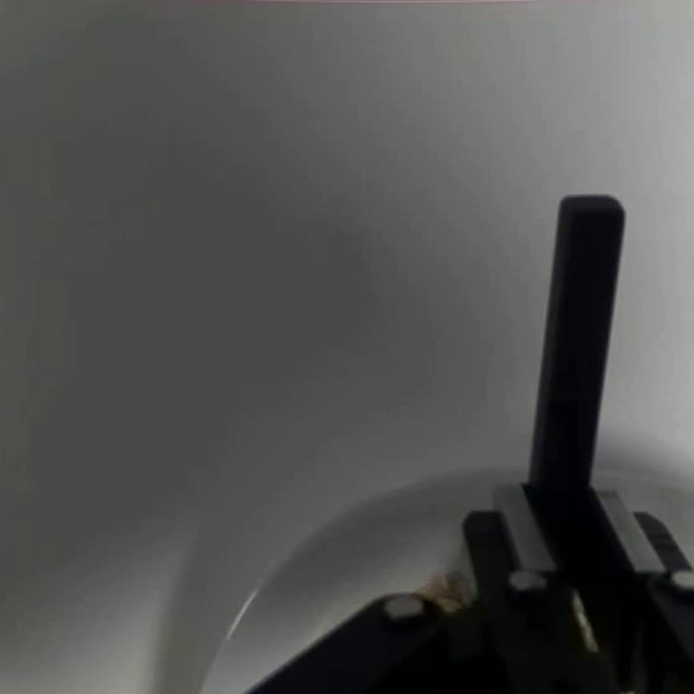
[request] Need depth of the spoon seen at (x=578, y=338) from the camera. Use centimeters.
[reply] 15.6 centimeters
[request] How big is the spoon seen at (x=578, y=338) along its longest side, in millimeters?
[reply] 55 millimeters
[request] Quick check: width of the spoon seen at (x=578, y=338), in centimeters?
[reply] 1.1 centimeters
